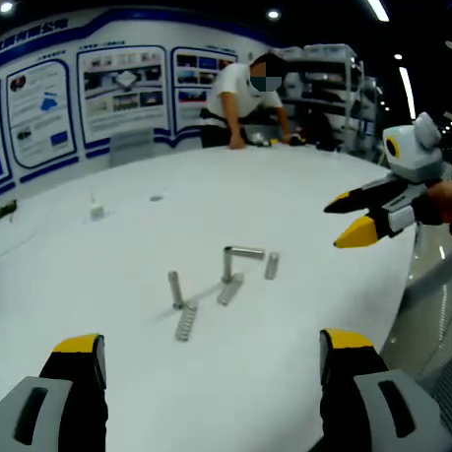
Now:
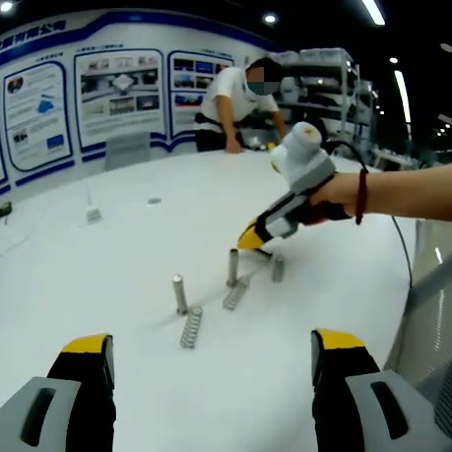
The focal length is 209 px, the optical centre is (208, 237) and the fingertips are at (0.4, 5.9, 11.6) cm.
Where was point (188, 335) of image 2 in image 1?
[183, 329]
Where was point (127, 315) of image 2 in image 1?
[126, 310]
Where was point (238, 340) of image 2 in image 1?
[231, 334]
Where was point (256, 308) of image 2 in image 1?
[250, 304]
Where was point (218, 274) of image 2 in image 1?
[213, 270]
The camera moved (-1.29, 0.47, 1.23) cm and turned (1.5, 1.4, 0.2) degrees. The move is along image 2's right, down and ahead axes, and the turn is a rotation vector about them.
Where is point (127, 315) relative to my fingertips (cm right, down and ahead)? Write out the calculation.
Same point in image 1: (126, 310)
Lens distortion: too large to triangulate
Depth ~ 24.3 cm
Right of the camera ~ -10.4 cm
Down from the camera ~ 10.1 cm
Offset = (right, down, depth) - fingertips = (-10.4, 10.1, 24.3) - (0.4, 5.9, 11.6) = (-10.8, 4.2, 12.7) cm
If I closed now, would that point be between the fingertips? no
